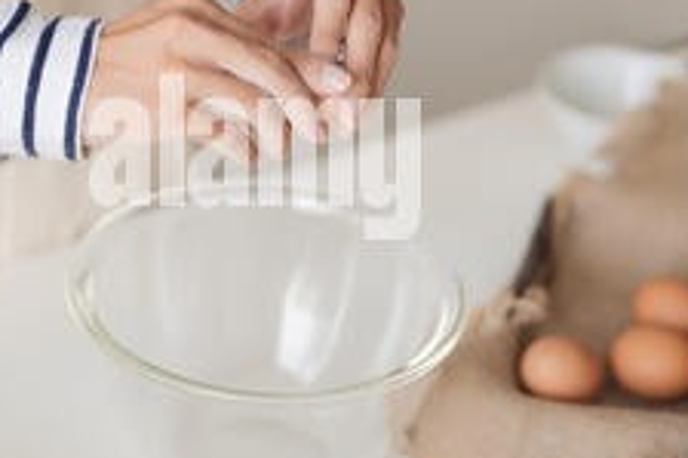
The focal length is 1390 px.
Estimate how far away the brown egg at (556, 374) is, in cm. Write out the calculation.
Endpoints: (518, 369), (603, 369)
Actual size: about 5.4 cm
Apparent size = 603 - 518 = 85 px
Depth = focal length * actual size / apparent size = 1390 * 5.4 / 85 = 88.3 cm
